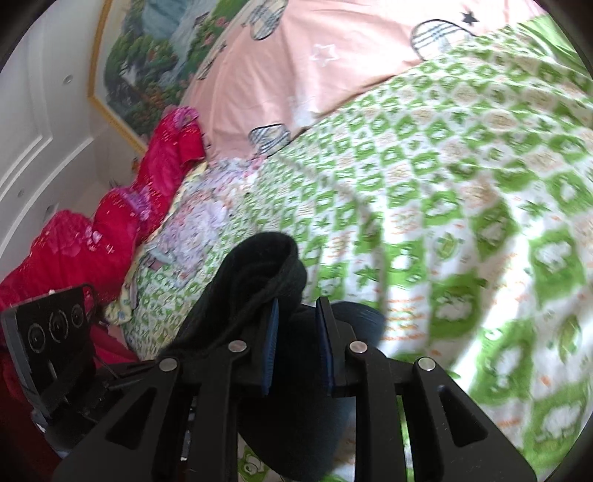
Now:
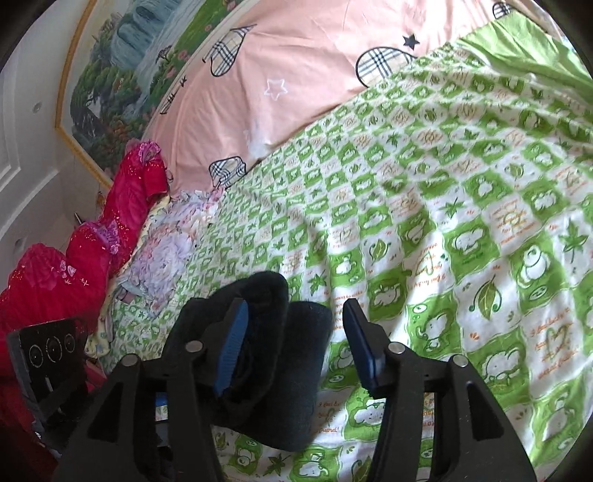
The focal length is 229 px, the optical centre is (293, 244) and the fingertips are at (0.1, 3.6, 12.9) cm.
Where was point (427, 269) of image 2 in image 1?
[507, 284]
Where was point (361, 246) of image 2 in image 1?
[426, 238]
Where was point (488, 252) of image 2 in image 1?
[574, 275]
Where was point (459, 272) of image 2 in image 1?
[544, 294]
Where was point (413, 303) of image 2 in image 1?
[486, 326]
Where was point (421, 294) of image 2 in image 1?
[498, 315]
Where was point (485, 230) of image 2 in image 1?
[571, 245]
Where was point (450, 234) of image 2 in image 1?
[535, 242]
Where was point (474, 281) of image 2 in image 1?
[558, 309]
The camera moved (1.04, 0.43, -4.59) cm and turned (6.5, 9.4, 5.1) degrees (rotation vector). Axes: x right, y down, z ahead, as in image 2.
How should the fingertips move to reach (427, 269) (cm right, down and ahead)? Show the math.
Match in image 1: (507, 284)
Lens distortion: too large to triangulate
Depth by eye ≈ 14.7 cm
Right of the camera ≈ 9.9 cm
Down from the camera ≈ 1.9 cm
Offset = (right, down, depth) - fingertips = (9.9, 1.9, 14.7) - (0.1, 3.6, 12.9) = (9.8, -1.7, 1.8) cm
Between the fingers? no
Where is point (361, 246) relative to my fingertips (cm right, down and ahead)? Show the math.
Match in image 1: (426, 238)
Lens distortion: too large to triangulate
Depth by eye ≈ 22.6 cm
Right of the camera ≈ 6.9 cm
Down from the camera ≈ 0.2 cm
Offset = (right, down, depth) - fingertips = (6.9, 0.2, 22.6) - (0.1, 3.6, 12.9) = (6.8, -3.4, 9.7) cm
Between the fingers? no
